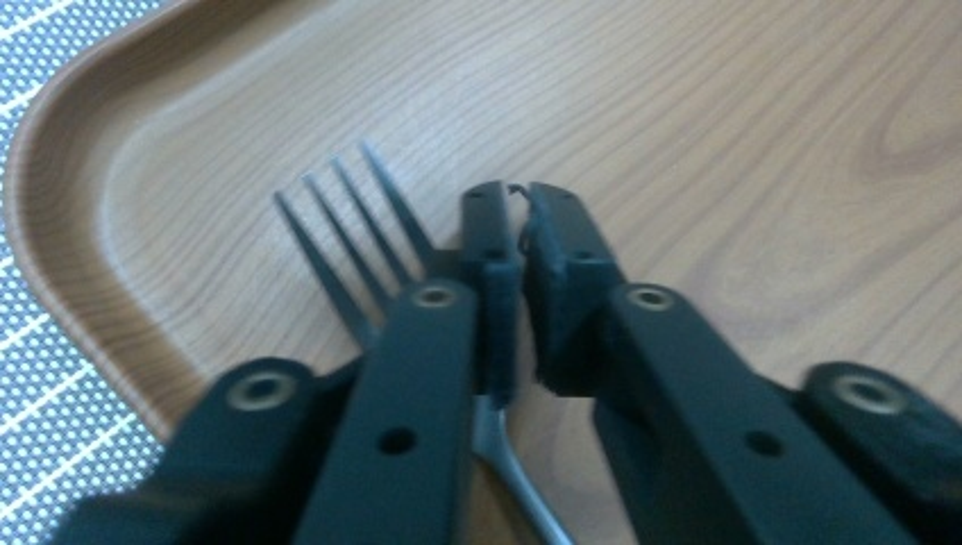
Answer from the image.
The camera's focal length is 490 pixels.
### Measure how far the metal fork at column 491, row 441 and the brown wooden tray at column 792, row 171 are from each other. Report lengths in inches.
4.0 inches

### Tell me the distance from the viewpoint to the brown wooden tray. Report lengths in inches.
5.0 inches

